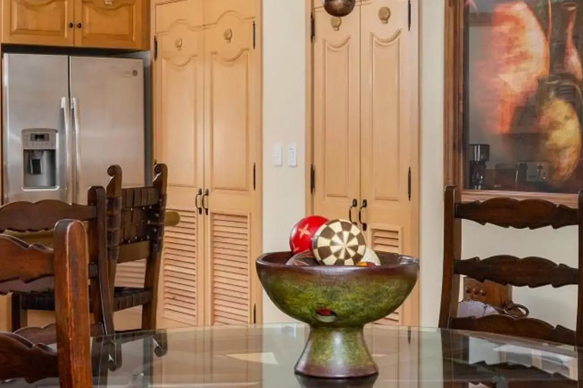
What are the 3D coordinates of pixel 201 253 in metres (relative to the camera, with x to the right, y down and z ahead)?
(-0.51, 0.33, 6.13)

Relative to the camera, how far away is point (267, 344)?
2.43m

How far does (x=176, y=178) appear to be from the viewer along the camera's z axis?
6.42 m

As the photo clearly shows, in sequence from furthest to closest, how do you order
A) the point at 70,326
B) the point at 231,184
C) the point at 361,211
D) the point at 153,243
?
the point at 231,184, the point at 361,211, the point at 153,243, the point at 70,326

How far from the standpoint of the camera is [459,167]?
13.6 feet

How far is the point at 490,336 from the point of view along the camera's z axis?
2534mm

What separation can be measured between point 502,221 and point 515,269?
0.12 m

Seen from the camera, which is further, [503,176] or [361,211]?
[361,211]

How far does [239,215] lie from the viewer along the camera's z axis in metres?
5.78

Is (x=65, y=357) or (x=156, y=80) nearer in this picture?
(x=65, y=357)

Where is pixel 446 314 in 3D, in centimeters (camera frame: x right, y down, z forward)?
(41, 32, 287)

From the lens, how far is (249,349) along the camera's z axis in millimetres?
2364

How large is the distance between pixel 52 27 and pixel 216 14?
43.3 inches

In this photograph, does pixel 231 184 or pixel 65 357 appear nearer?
pixel 65 357

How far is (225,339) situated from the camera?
8.21 feet

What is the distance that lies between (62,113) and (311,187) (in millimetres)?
2062

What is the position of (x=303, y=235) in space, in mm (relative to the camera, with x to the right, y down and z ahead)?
(23, 77, 2000)

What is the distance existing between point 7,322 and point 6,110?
2.38 m

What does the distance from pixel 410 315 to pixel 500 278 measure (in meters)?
1.80

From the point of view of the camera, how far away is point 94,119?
6.51 meters

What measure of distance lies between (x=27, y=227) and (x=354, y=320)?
1153mm

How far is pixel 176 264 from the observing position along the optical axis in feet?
20.9

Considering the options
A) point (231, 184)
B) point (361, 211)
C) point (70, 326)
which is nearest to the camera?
point (70, 326)
